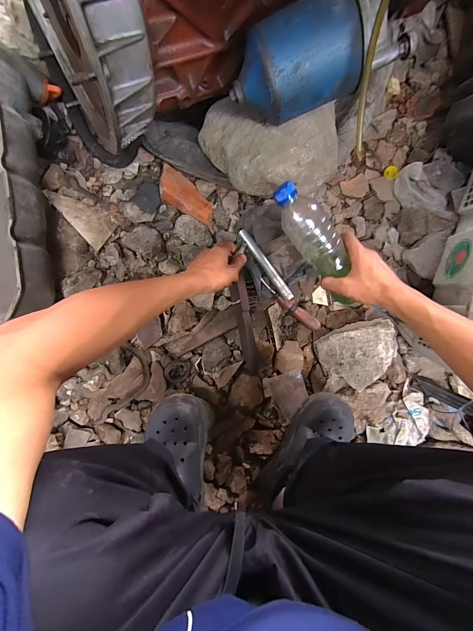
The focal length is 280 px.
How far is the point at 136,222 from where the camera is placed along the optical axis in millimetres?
596

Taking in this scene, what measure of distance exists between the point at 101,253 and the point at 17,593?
56.3 cm

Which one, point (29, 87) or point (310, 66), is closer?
point (310, 66)

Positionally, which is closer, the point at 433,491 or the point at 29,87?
the point at 433,491

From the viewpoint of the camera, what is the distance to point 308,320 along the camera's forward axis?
2.021ft

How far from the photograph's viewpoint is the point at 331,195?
2.229 ft

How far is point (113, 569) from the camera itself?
158 mm

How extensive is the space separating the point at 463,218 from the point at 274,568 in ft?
2.360

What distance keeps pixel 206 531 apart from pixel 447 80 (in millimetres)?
1046

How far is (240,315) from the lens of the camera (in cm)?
56.9

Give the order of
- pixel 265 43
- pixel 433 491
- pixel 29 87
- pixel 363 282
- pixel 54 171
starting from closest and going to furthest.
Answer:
pixel 433 491 → pixel 265 43 → pixel 363 282 → pixel 29 87 → pixel 54 171

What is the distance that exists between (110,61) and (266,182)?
9.70 inches

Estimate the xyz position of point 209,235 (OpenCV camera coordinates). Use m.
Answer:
(-0.059, -0.174, 0.614)

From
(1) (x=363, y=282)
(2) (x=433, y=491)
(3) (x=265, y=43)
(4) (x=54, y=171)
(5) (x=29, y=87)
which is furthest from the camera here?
(4) (x=54, y=171)

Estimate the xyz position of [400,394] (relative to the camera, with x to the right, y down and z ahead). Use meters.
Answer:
(0.380, 0.183, 0.659)

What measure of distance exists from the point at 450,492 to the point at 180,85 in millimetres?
585

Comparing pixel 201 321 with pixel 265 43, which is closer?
pixel 265 43

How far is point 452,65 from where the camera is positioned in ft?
2.232

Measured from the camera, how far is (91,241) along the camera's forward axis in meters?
0.585

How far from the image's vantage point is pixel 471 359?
0.963ft

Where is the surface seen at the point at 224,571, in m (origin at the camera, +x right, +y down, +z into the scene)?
(-0.013, 0.278, 0.308)

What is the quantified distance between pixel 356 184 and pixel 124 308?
2.115 ft

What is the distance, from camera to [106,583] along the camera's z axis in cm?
15.3
